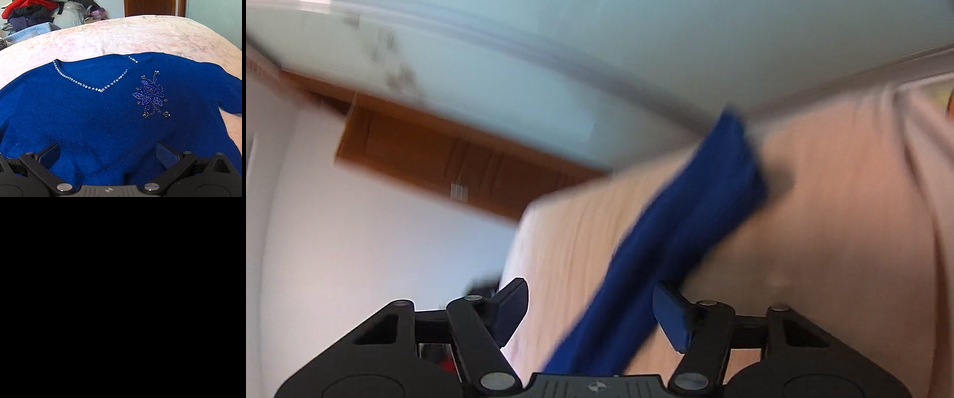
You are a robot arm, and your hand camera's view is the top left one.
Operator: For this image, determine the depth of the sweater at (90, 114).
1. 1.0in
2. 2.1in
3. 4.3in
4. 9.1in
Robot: 4
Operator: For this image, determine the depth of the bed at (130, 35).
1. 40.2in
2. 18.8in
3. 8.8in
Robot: 2
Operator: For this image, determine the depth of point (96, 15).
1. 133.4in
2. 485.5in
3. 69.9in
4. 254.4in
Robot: 3
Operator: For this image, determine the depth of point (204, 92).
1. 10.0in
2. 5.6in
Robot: 1
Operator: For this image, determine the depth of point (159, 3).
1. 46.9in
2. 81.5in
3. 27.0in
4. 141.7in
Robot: 2
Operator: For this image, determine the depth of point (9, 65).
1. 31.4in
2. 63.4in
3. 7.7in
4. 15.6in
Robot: 4
